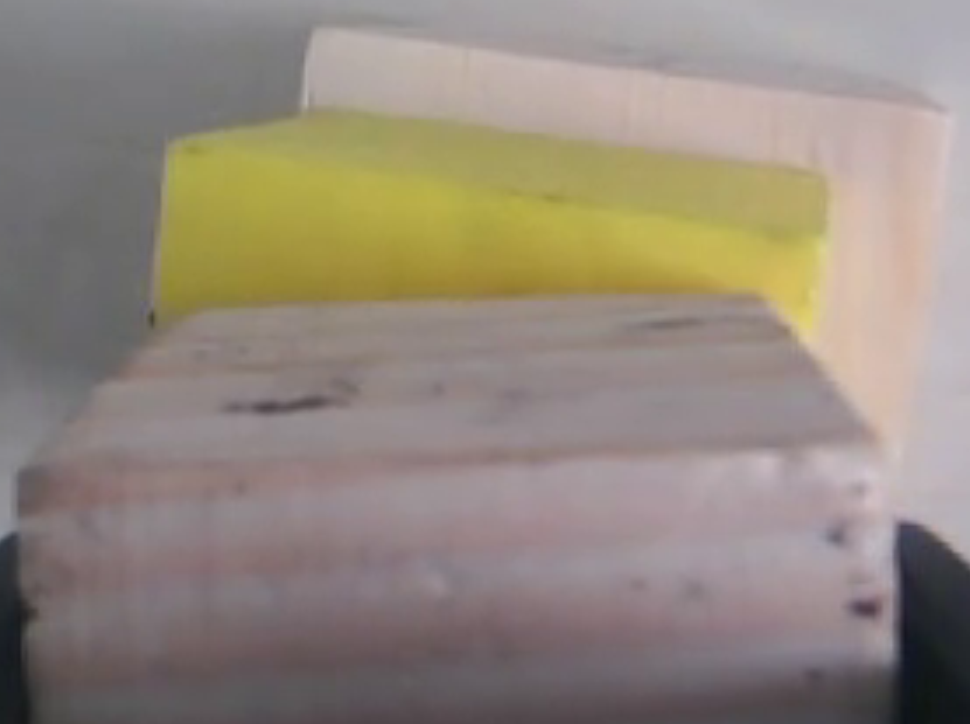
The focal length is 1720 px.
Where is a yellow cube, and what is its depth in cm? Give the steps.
Pixel: (327, 208)
Edges: (164, 212), (825, 230)
Apparent size = sqrt((825 - 164)^2 + (230 - 212)^2) = 661 px
Actual size: about 6.0 cm
Depth = focal length * actual size / apparent size = 1720 * 6.0 / 661 = 15.6 cm
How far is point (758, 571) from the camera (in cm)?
9.7
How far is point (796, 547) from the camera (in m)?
0.10
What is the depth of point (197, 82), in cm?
30.5
